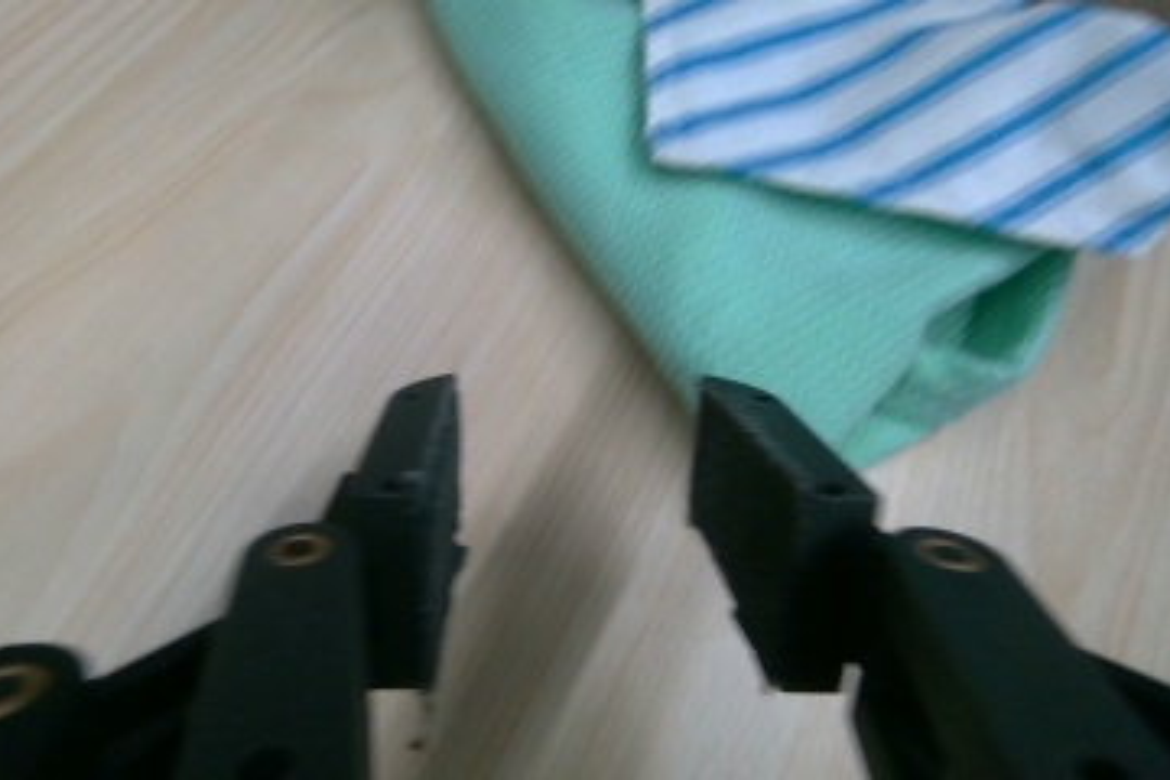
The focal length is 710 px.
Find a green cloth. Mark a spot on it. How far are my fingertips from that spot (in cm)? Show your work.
Where the fingertips would meet: pixel (577, 436), depth: about 11.4 cm
Green cloth: pixel (784, 294), depth: about 13.2 cm
Ahead = object depth - fingertip depth = 13.2 - 11.4 = 1.8 cm
Right of the fingertips: about 4.1 cm
Down from the fingertips: about -2.6 cm
Total distance = sqrt(ahead^2 + right^2 + down^2) = sqrt(1.8^2 + 4.1^2 + (-2.6)^2) = 5.2 cm
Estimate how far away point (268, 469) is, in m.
0.127
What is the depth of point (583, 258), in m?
0.146
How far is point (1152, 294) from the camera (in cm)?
16.2
